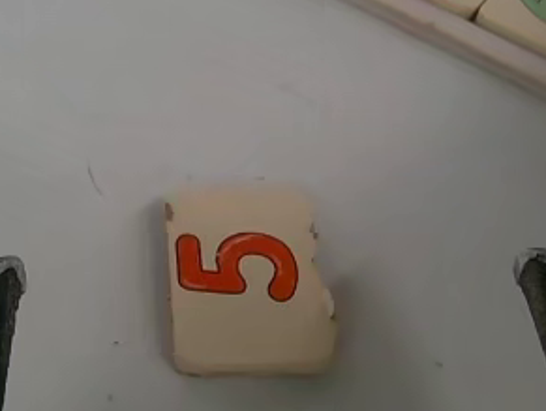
Identify whichever of the spot at x=263, y=143 and the spot at x=169, y=280 lies farther from the camera.
Answer: the spot at x=263, y=143
Identify whichever of the spot at x=226, y=241 and the spot at x=543, y=104 lies farther from the camera.
Answer: the spot at x=543, y=104
Identify whichever of the spot at x=518, y=74 and the spot at x=106, y=201 lies farther from the camera.
Answer: the spot at x=518, y=74
Work out how far the spot at x=194, y=104 is from the camera's viewpoint. I need it in m.
Answer: 0.153 metres
